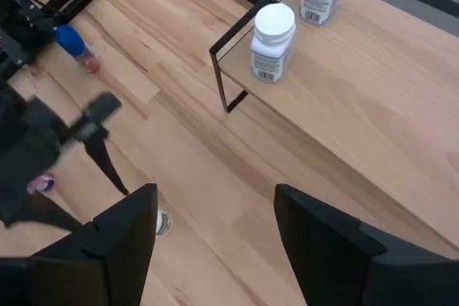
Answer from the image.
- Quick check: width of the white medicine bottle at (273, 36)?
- Something like 4.1 cm.
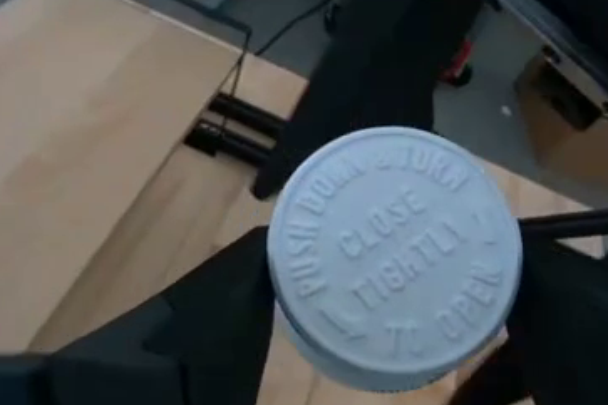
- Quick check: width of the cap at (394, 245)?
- Something like 4.4 cm.
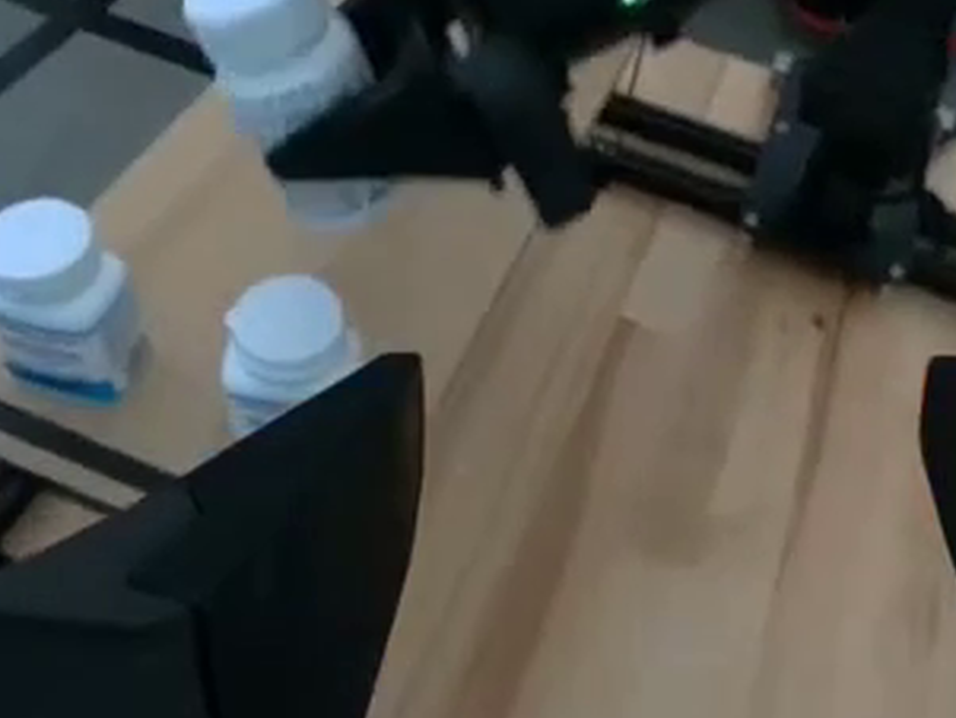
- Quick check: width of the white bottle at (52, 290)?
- Something like 4.9 cm.
